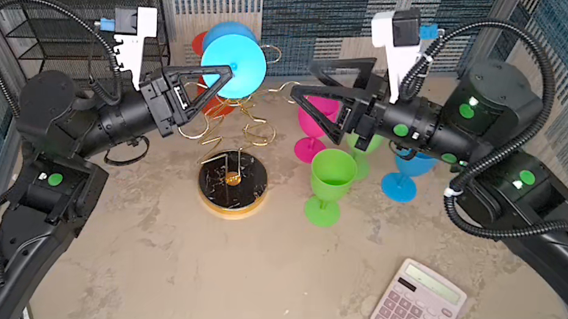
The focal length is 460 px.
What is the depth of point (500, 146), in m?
0.439
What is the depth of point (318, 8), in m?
1.112
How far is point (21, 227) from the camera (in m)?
0.466
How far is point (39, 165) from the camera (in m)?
0.512
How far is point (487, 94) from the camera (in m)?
0.422
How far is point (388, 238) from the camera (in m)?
0.947
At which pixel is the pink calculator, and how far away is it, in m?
(416, 296), 0.845 m
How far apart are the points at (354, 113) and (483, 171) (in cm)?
14.5
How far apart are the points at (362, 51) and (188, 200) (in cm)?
60.3
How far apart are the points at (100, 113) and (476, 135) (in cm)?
39.2
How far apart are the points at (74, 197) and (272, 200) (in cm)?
59.0
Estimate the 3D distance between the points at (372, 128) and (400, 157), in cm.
8.1
